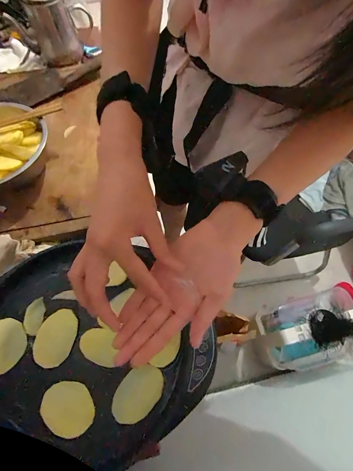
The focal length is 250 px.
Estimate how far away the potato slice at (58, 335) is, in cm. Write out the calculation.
Opposite edges: (67, 308), (45, 368)
Physical size ≈ 9.7 cm
Size in the image = √((67 − 45)² + (368 − 308)²) = 64 px
Depth = focal length × physical size ÷ size in the image = 250 × 9.7 ÷ 64 = 37.9 cm
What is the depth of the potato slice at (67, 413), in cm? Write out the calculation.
Opposite edges: (67, 381), (67, 439)
Physical size ≈ 8.0 cm
Size in the image = 439 − 381 = 58 px
Depth = focal length × physical size ÷ size in the image = 250 × 8.0 ÷ 58 = 34.5 cm
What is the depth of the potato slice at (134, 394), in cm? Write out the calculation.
Opposite edges: (157, 368), (117, 422)
Physical size ≈ 9.7 cm
Size in the image = √((157 − 117)² + (422 − 368)²) = 67 px
Depth = focal length × physical size ÷ size in the image = 250 × 9.7 ÷ 67 = 36.2 cm
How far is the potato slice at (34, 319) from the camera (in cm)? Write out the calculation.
Opposite edges: (40, 297), (30, 336)
Physical size ≈ 6.4 cm
Size in the image = √((40 − 30)² + (336 − 297)²) = 40 px
Depth = focal length × physical size ÷ size in the image = 250 × 6.4 ÷ 40 = 40.0 cm
